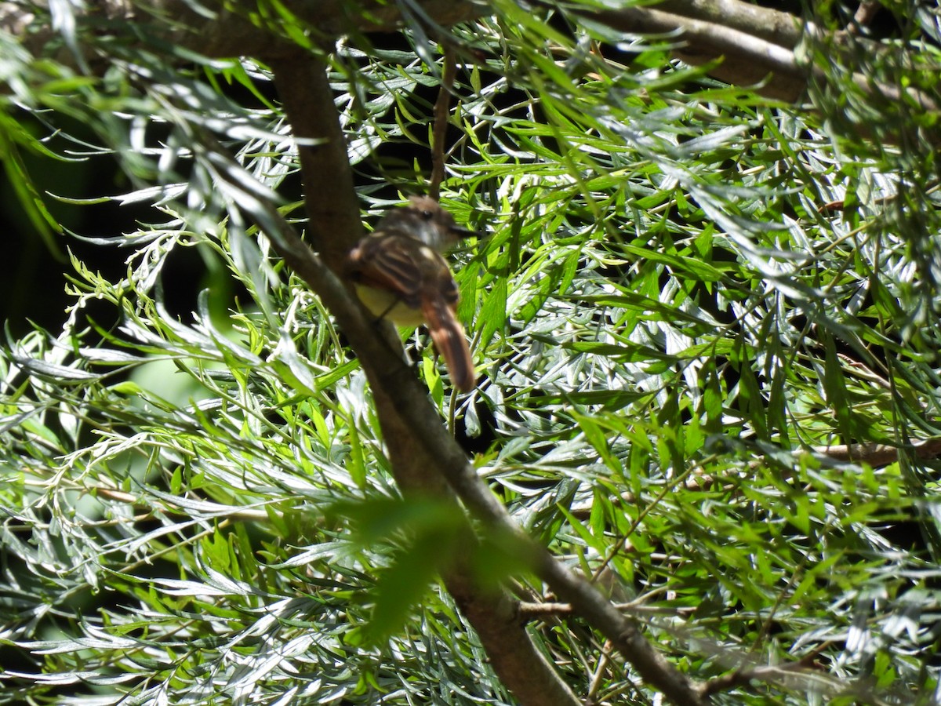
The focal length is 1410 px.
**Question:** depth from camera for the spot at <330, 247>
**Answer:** around 0.997 m

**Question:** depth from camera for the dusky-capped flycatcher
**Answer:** around 1.114 m

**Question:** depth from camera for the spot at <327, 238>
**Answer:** around 0.992 m

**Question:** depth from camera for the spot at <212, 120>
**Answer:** around 0.778 m

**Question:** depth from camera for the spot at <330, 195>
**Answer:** around 0.975 m

